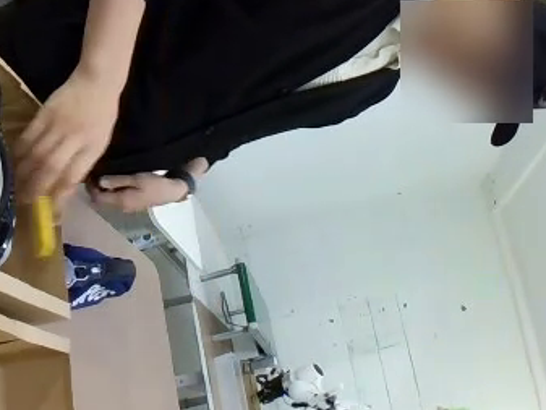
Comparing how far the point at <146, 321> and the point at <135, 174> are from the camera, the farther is the point at <146, 321>.
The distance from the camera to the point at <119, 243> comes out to 106.8 cm.
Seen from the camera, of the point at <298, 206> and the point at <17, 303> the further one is the point at <298, 206>.
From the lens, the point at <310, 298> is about 376.2 cm away.
